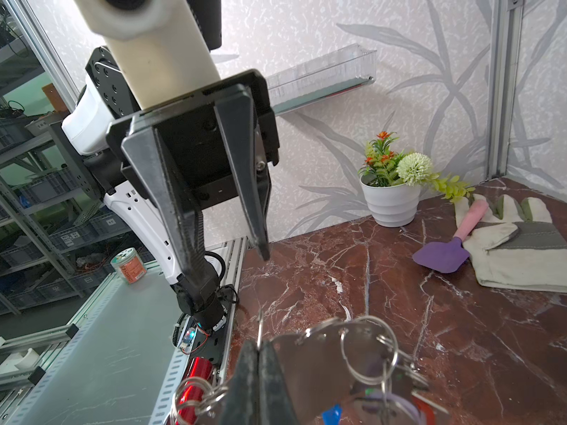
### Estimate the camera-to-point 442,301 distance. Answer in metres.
0.437

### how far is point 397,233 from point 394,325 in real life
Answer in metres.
0.243

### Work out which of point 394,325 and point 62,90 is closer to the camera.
point 394,325

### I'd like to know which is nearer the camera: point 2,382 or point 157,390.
point 157,390

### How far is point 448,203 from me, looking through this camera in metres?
0.650

